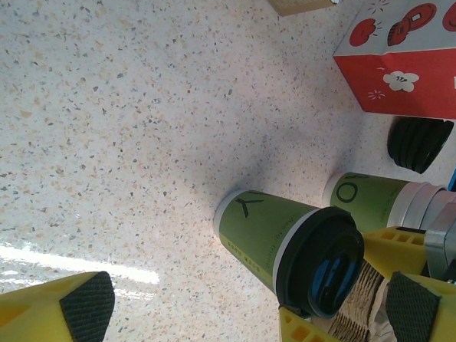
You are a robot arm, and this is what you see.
Q: Swinging the camera left or right: which one points it more at the black plastic lid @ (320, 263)?
A: right
Q: If the black plastic lid were dragged vertically to the bottom of the photo, would the bottom-left quarter contain it?
A: no
